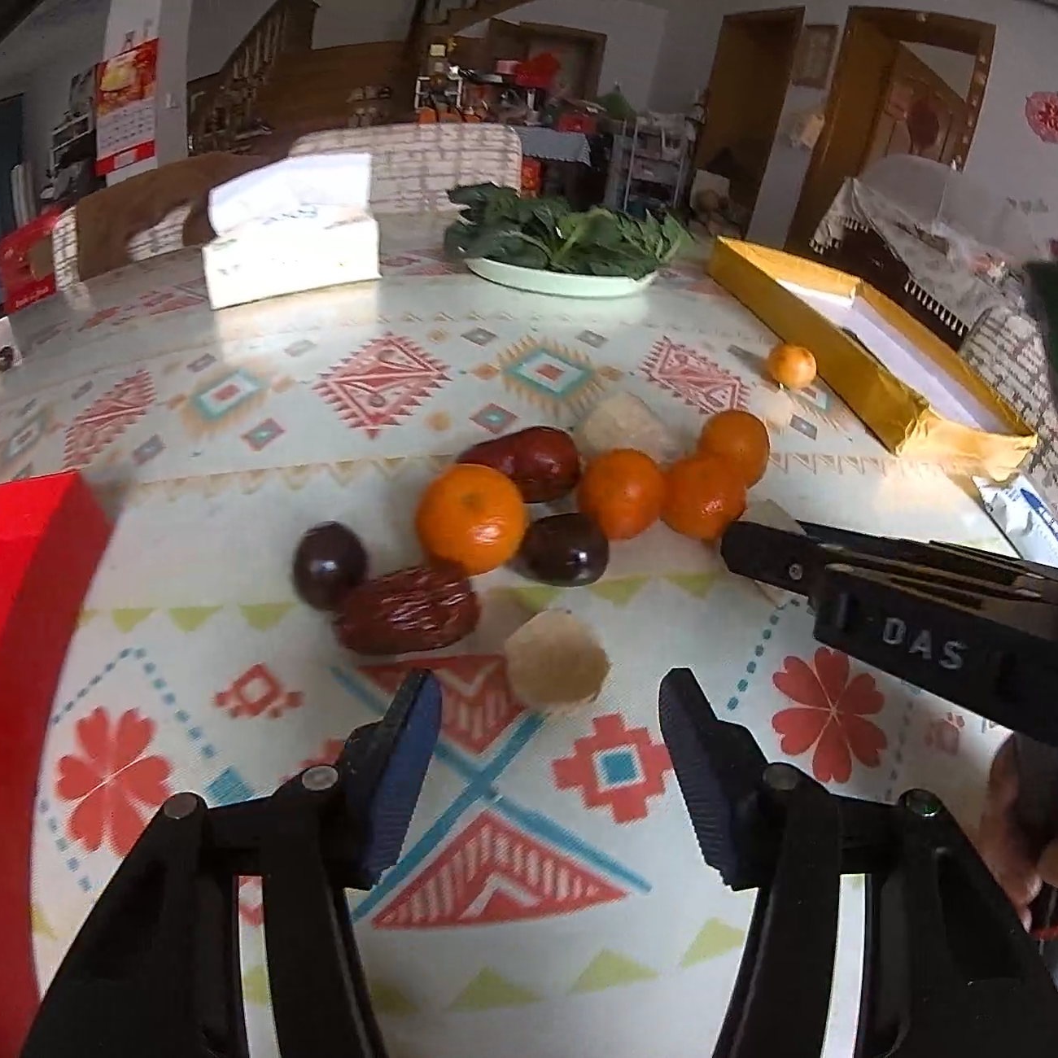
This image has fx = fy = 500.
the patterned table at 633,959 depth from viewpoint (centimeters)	9.7
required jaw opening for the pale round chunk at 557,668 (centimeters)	2.8
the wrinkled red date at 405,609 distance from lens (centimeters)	13.3
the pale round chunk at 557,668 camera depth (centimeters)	13.3
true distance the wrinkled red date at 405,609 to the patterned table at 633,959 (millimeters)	115
